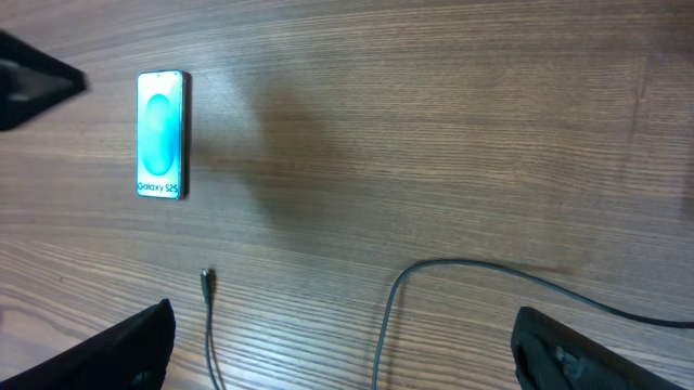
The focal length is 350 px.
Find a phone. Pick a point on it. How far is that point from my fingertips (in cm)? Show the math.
Where the fingertips would meet: pixel (342, 323), depth ≈ 9.5 cm
Phone: pixel (159, 135), depth ≈ 40.3 cm
Ahead = object depth − fingertip depth = 40.3 − 9.5 = 30.8 cm
Right of the fingertips ≈ -21.1 cm
Down from the fingertips ≈ -10.2 cm
Total distance = √(ahead² + right² + down²) = √(30.8² + (-21.1)² + (-10.2)²) = 38.7 cm
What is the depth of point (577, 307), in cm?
27.6
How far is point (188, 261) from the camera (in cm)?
40.3
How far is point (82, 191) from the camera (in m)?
0.457
